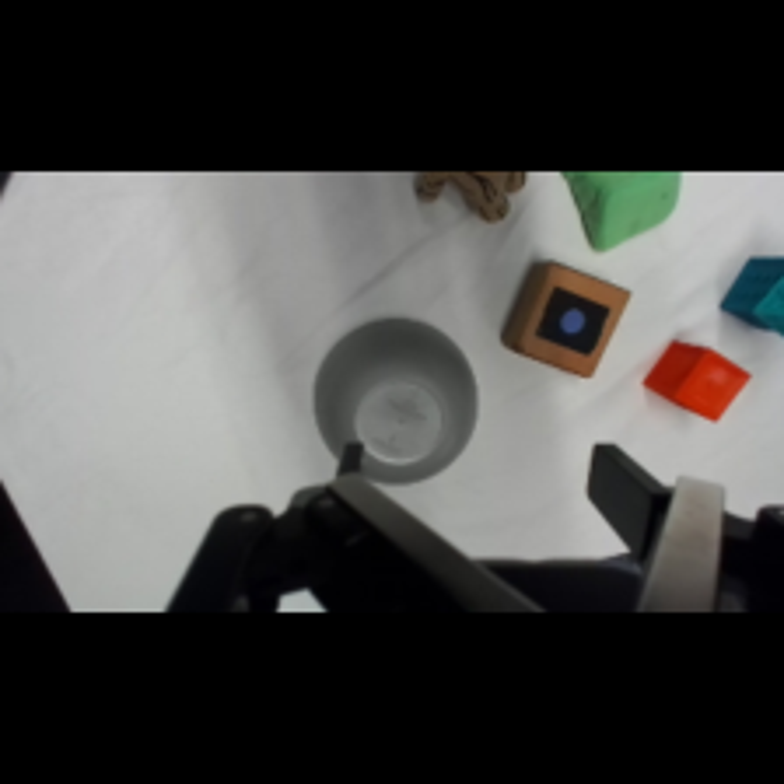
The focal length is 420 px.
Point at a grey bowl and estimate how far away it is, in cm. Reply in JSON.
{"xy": [397, 386], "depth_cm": 38.3}
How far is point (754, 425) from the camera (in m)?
0.491
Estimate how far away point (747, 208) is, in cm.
42.8
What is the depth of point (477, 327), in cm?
44.3
